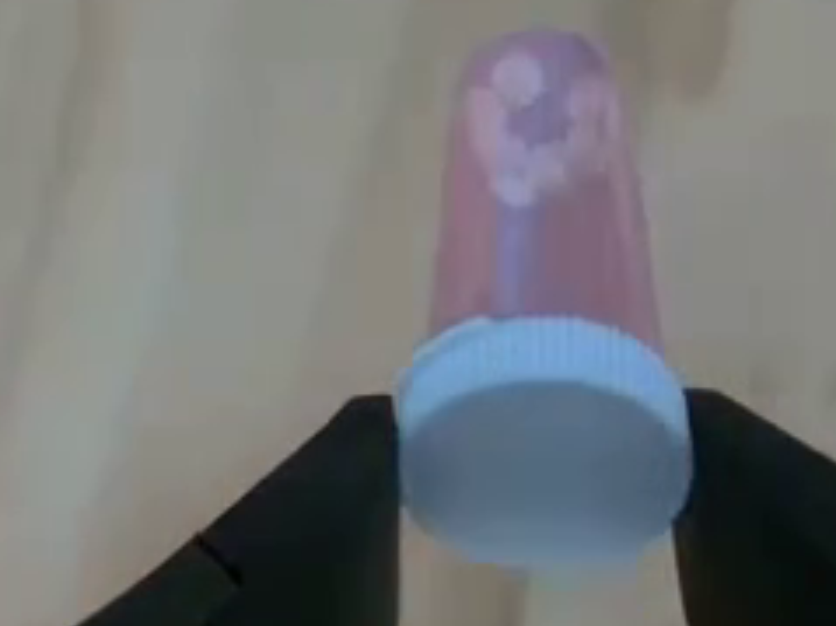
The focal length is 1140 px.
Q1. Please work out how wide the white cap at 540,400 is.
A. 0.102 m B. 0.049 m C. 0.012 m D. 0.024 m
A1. D.

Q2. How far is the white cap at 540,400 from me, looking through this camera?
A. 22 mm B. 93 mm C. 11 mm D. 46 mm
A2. B.

